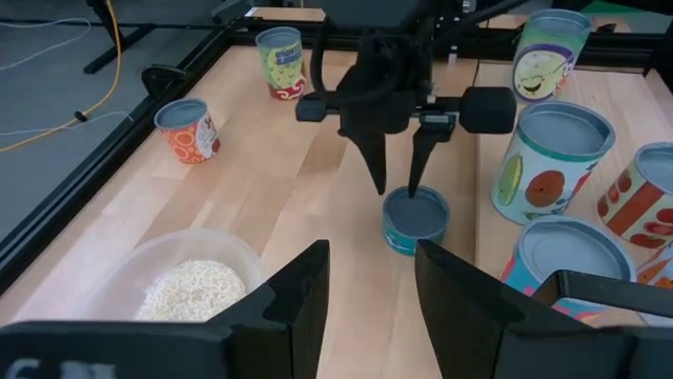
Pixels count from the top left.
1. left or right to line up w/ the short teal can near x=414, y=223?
Right, as far as I can tell.
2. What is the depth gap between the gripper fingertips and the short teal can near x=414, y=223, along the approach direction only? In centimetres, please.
Something like 20.2 centimetres.
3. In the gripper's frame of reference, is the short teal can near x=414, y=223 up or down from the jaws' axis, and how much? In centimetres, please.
Go 8.5 centimetres down.
